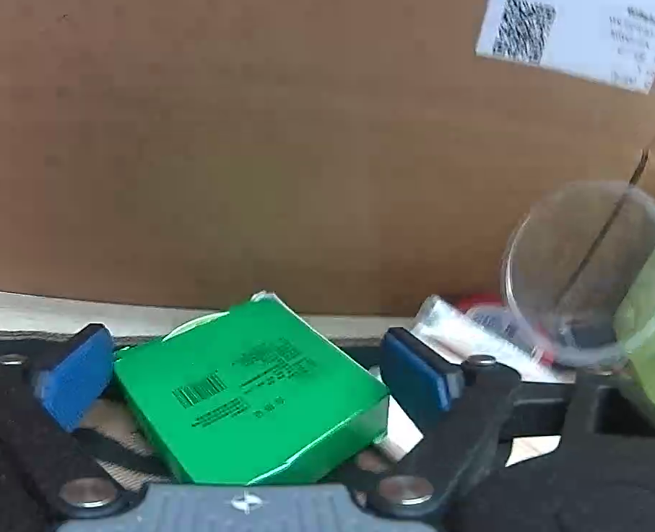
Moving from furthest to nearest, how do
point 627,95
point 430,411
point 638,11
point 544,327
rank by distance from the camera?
point 544,327 → point 627,95 → point 638,11 → point 430,411

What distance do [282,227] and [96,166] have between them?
6.2 cm

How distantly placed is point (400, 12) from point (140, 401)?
0.406ft

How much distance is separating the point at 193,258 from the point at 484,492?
13.4cm

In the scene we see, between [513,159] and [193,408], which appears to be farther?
[513,159]

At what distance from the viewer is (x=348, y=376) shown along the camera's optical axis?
5.50 inches

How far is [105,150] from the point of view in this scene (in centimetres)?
14.2

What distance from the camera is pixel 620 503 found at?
5.8cm

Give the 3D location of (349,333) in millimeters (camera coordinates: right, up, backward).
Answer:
(9, -26, -207)

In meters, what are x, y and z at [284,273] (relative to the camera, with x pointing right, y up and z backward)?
(-0.015, -0.003, -0.189)

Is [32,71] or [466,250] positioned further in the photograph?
[466,250]

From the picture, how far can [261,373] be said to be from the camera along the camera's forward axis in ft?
0.465

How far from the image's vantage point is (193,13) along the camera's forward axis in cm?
12.1

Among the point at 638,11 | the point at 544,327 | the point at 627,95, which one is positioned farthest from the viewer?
the point at 544,327

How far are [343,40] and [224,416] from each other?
0.101 m

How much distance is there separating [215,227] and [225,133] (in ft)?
0.113

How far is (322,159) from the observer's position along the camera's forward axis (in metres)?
0.159

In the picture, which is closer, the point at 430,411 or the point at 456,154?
the point at 430,411

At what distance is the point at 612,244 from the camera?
8.34 inches

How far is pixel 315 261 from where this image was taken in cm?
18.8

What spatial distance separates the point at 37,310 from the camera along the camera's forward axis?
0.570 feet

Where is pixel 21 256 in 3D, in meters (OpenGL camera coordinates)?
(-0.104, 0.001, -0.162)
